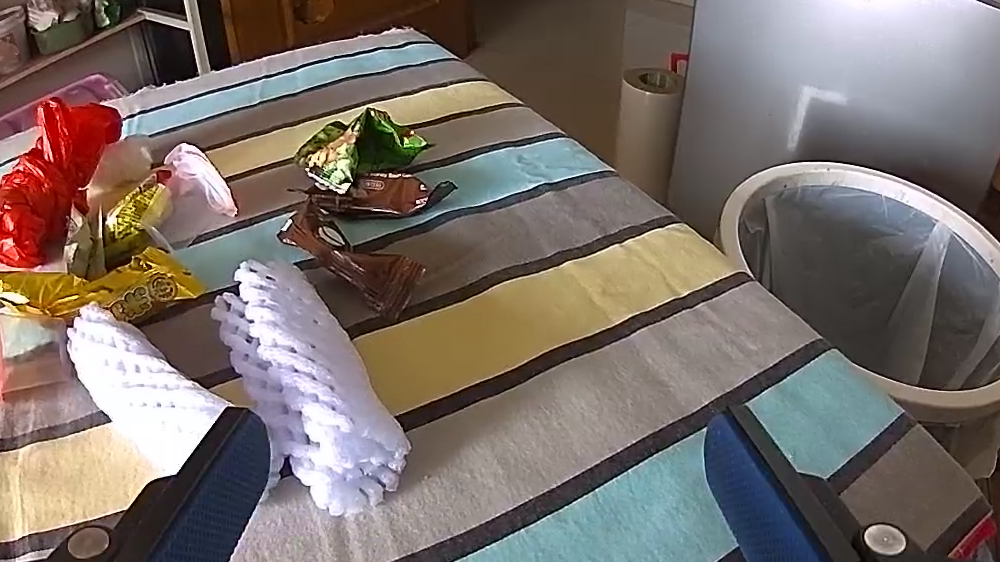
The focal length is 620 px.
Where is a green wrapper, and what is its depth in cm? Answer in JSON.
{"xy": [345, 151], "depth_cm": 30.2}
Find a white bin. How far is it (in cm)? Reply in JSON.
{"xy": [900, 282], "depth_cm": 42.5}
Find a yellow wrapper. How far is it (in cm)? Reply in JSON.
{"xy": [150, 282], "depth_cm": 24.0}
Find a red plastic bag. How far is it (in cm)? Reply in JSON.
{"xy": [34, 200], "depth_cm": 26.9}
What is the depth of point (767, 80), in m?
0.768
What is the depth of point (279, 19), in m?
1.286
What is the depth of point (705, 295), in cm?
26.0
